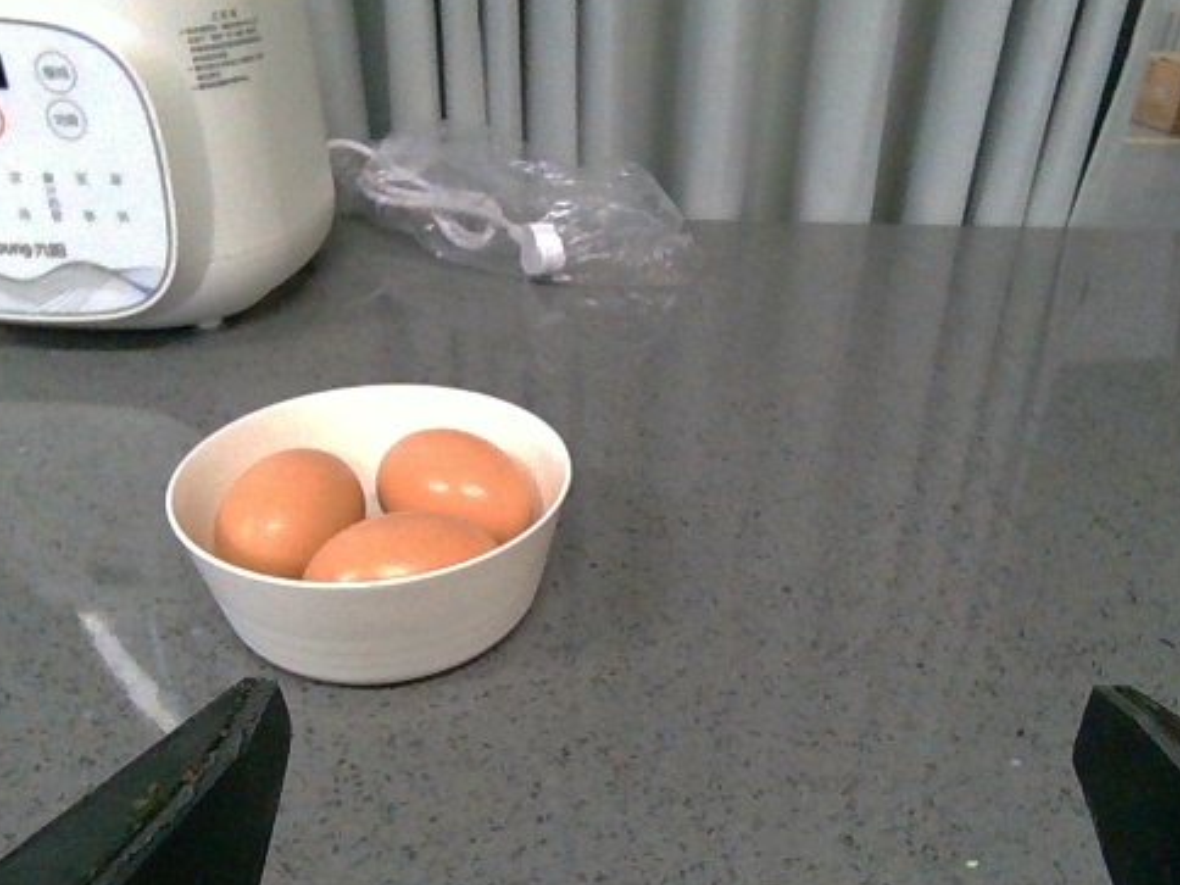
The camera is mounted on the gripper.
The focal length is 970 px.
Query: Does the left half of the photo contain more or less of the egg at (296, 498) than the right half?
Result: more
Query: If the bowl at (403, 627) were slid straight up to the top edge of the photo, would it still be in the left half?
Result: yes
